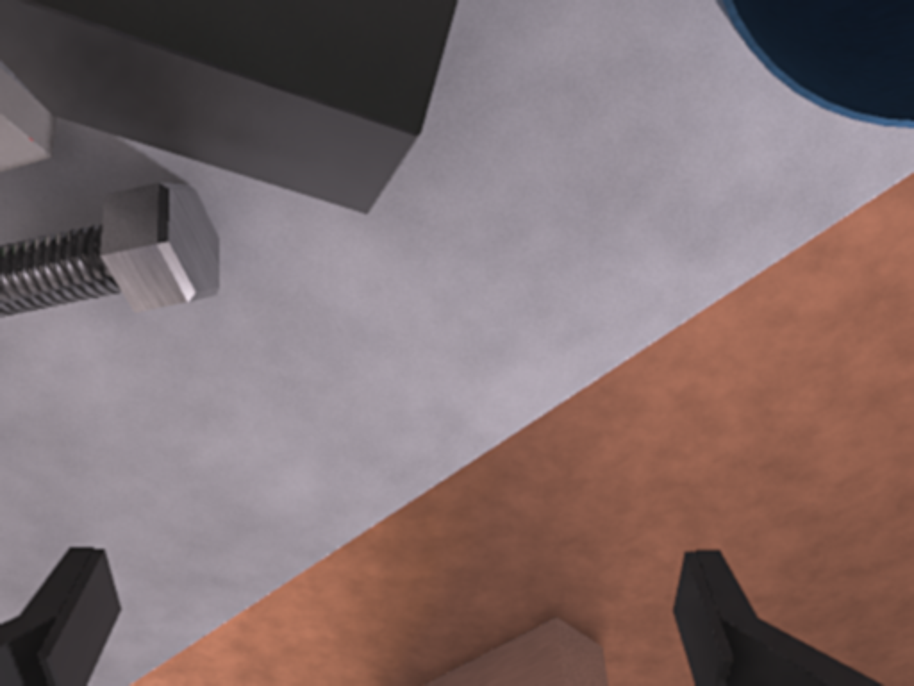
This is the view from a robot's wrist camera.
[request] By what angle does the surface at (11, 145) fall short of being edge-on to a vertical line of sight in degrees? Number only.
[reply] 62
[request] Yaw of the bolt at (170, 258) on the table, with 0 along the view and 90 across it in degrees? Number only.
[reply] 76
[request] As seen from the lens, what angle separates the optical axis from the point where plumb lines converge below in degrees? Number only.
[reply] 38
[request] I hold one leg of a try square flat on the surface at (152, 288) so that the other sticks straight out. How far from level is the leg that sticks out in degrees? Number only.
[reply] 90
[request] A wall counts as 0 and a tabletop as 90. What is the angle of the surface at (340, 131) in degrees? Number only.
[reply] 41
